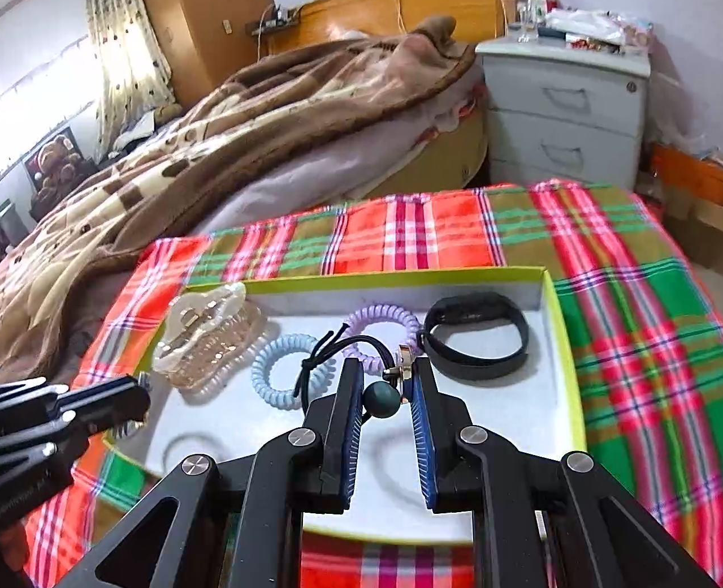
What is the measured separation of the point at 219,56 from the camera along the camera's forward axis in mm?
1468

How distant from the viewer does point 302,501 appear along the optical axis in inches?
2.63

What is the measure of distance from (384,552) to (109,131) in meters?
2.579

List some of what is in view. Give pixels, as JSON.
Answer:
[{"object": "black beaded hair tie", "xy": [382, 400]}]

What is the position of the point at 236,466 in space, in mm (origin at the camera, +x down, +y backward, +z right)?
(43, -76, -32)

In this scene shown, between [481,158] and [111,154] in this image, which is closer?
[481,158]

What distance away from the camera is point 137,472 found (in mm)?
188

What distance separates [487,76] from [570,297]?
0.691m

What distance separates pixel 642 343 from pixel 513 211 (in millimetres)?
158

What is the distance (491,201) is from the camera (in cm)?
28.8

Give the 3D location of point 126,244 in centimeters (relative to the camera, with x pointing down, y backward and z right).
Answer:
(-7.7, -47.0, -38.4)

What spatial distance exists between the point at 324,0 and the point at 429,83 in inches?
44.28

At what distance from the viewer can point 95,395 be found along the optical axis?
0.133 metres

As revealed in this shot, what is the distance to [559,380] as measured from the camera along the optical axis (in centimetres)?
15.7

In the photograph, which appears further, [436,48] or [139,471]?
[436,48]

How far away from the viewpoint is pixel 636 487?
0.113m

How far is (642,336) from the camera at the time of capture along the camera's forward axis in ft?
0.545

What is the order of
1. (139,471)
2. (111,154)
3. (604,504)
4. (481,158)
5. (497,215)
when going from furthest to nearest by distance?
1. (111,154)
2. (481,158)
3. (497,215)
4. (139,471)
5. (604,504)
